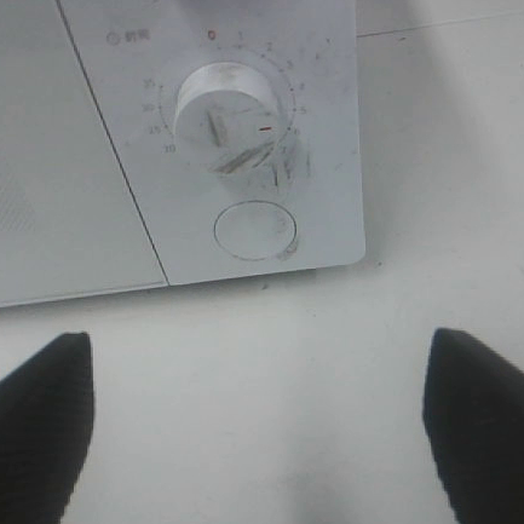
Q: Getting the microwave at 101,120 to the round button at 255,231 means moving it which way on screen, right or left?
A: right
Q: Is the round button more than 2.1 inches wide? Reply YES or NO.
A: NO
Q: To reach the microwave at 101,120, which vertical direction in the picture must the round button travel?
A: up
